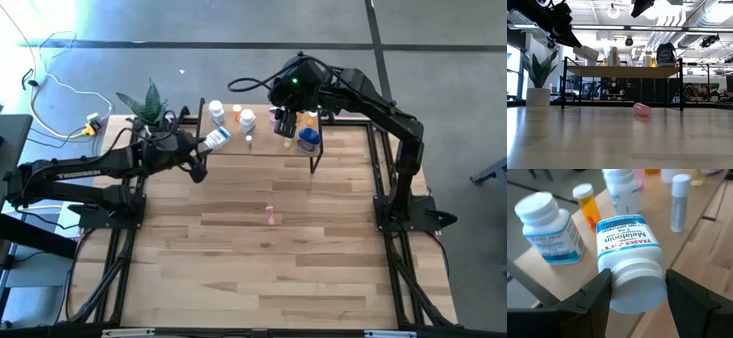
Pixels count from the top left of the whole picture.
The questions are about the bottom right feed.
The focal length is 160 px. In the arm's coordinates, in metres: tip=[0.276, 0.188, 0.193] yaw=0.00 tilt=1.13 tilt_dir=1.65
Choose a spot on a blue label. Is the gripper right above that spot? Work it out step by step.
Blue label: at (625, 240)
Where the gripper would land: (641, 277)
Offset right in the image: about -0.008 m
Offset up in the image: about 0.023 m
Image right, in the arm's axes = (cos(yaw), sin(yaw)) = (cos(0.00), sin(0.00)) = (1.000, 0.000)
Image up, in the arm's axes = (-sin(yaw), cos(yaw)) = (0.000, 1.000)
Move = offset right * image right + offset up * image up = -0.008 * (1.000, 0.000) + 0.023 * (0.000, 1.000) = (-0.008, 0.023) m
Target = tip + move = (0.276, 0.188) + (-0.008, 0.023) = (0.268, 0.211) m
Length of the move = sqrt((-0.008)^2 + 0.023^2) = 0.024 m
Lined up (within 0.02 m)? 0.024 >= 0.02, so no
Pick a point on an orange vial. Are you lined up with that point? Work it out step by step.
Orange vial: at (587, 202)
Where the gripper would land: (641, 277)
Offset right in the image: about -0.067 m
Offset up in the image: about 0.137 m
Image right, in the arm's axes = (cos(yaw), sin(yaw)) = (cos(0.00), sin(0.00)) = (1.000, 0.000)
Image up, in the arm's axes = (-sin(yaw), cos(yaw)) = (0.000, 1.000)
Move = offset right * image right + offset up * image up = -0.067 * (1.000, 0.000) + 0.137 * (0.000, 1.000) = (-0.067, 0.137) m
Target = tip + move = (0.276, 0.188) + (-0.067, 0.137) = (0.209, 0.325) m
Length of the move = sqrt((-0.067)^2 + 0.137^2) = 0.153 m
Lined up (within 0.02 m)? 0.153 >= 0.02, so no
